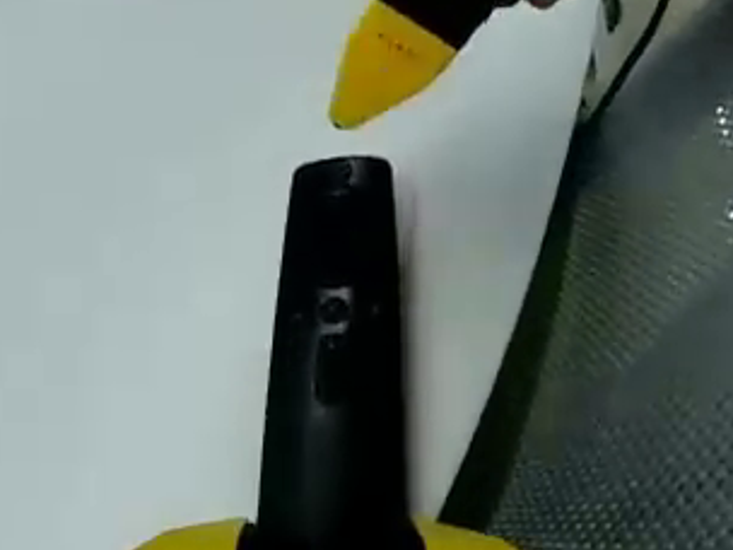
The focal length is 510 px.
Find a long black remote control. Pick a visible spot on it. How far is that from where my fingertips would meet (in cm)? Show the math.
Where the fingertips would meet: pixel (326, 462), depth ≈ 12.4 cm
Long black remote control: pixel (336, 522), depth ≈ 10.4 cm
Ahead = object depth - fingertip depth = 10.4 - 12.4 = -2.0 cm
Right of the fingertips ≈ 0.3 cm
Down from the fingertips ≈ 0.7 cm
Distance = √(ahead² + right² + down²) = √((-2.0)² + 0.3² + 0.7²) = 2.1 cm
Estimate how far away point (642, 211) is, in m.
0.163
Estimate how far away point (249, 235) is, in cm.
18.5
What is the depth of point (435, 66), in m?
0.123
